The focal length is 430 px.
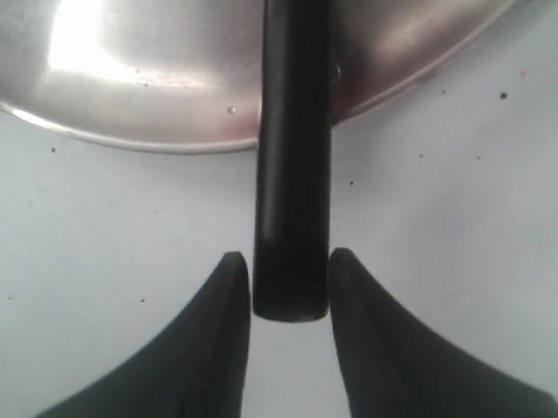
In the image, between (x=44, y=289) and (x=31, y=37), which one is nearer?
(x=31, y=37)

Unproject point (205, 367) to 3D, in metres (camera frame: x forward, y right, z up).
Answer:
(0.069, -0.012, -0.029)

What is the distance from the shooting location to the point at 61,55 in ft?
0.488

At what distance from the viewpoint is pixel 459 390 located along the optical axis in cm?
6.1

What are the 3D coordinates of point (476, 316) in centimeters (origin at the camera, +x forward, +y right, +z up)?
(16.2, 7.4, -4.8)

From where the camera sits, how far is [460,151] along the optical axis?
14.6cm

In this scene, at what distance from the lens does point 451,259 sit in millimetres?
157

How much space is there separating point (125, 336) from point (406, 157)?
0.461ft

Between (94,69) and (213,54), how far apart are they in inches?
1.66

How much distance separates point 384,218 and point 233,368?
3.29 inches

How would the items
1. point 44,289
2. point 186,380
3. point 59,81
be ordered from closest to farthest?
point 186,380
point 59,81
point 44,289

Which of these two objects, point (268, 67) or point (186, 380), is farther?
point (268, 67)

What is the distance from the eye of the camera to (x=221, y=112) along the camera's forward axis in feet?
0.482

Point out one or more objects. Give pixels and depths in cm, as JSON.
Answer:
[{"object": "plate", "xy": [158, 97], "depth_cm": 14.9}]

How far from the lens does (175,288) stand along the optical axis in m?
0.179

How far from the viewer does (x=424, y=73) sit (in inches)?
5.22

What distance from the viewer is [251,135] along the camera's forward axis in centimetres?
14.6
